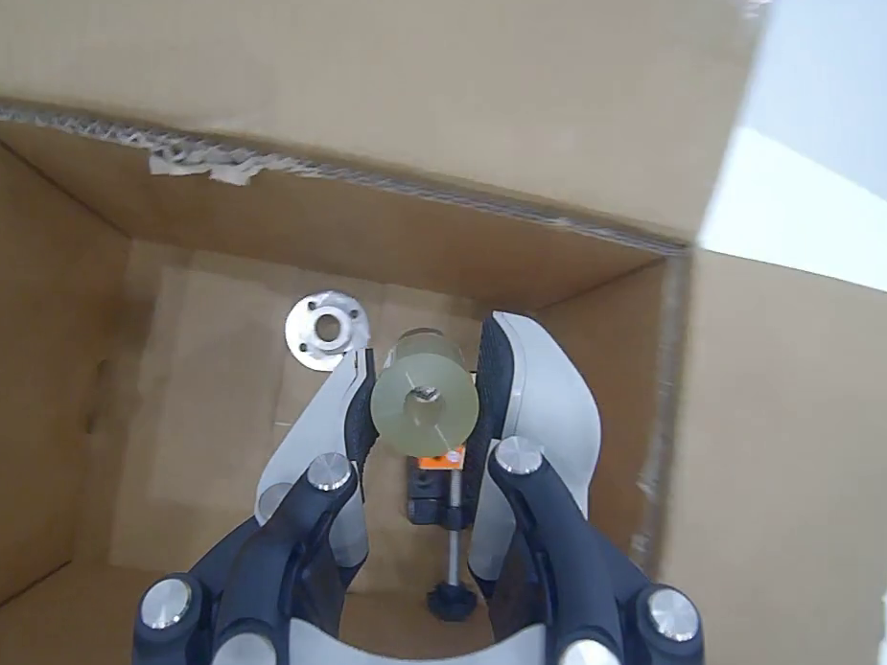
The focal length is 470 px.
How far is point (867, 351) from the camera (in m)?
0.212
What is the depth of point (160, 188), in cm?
22.4
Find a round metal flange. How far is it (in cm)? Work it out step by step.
Position in the image: (328, 324)
Edge pixels: (292, 351), (360, 304)
Size in pixels = sqrt((360 - 292)**2 + (351 - 304)**2) = 83 px
Actual size ~ 5.7 cm
Distance from the camera = focal length * actual size / size in pixels = 470 * 5.7 / 83 = 32.3 cm
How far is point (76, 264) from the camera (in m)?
0.260
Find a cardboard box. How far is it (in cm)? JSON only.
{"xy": [434, 71], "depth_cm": 17.5}
